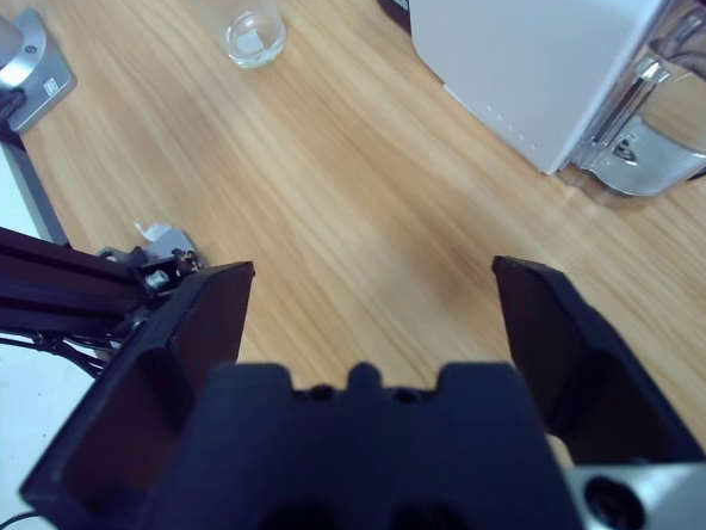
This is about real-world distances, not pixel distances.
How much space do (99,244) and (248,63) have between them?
234 millimetres

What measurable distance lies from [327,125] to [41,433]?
39.3cm

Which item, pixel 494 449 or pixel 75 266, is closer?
pixel 494 449

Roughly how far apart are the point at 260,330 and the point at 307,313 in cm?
4.3

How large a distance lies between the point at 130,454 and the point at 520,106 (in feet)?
0.940

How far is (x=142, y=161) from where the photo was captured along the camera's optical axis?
0.375 m

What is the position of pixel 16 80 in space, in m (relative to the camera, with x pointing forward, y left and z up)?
(0.423, 0.399, 0.219)

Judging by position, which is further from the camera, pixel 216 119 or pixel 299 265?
pixel 216 119

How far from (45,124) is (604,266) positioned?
59.3cm

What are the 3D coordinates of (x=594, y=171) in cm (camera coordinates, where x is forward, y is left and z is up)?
(25.2, -17.3, 6.7)

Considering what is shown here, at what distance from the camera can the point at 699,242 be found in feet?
0.806

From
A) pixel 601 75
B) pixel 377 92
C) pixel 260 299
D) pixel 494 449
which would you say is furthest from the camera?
pixel 377 92

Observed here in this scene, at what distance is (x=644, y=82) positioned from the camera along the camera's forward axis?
0.602 feet

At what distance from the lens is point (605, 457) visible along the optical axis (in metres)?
0.069

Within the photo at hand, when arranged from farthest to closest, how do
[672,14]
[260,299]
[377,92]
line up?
1. [377,92]
2. [260,299]
3. [672,14]

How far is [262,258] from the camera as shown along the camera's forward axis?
0.318 meters

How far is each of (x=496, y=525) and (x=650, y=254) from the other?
11.63 inches

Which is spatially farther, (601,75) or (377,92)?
(377,92)

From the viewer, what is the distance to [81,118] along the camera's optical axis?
1.346ft

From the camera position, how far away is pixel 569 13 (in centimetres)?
17.3

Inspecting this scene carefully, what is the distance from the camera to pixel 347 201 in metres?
0.314

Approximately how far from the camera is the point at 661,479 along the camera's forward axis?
0.045 meters

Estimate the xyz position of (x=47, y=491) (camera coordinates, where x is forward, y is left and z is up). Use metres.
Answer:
(0.049, 0.044, -0.033)
